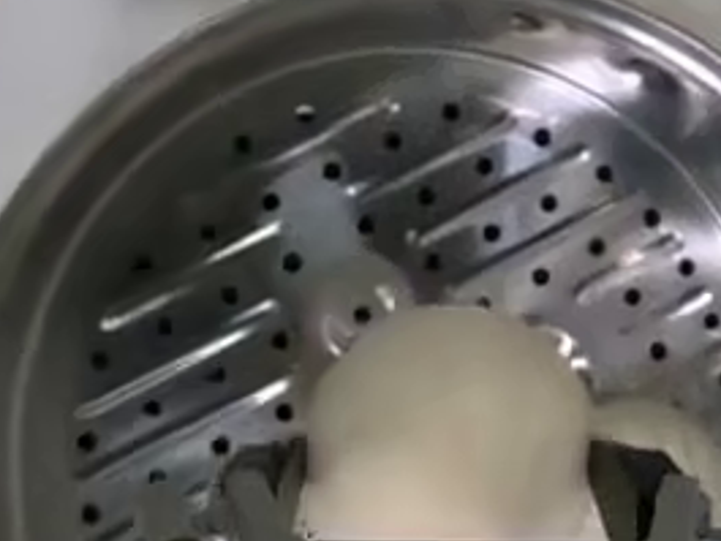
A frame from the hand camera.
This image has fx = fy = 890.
* **the surface at x=17, y=281 depth (from camera):** 26.2 cm
* **d(the surface at x=425, y=93, the surface at x=72, y=414):** 16.8 cm
* **real distance the surface at x=17, y=281 to the surface at x=142, y=487:** 9.1 cm
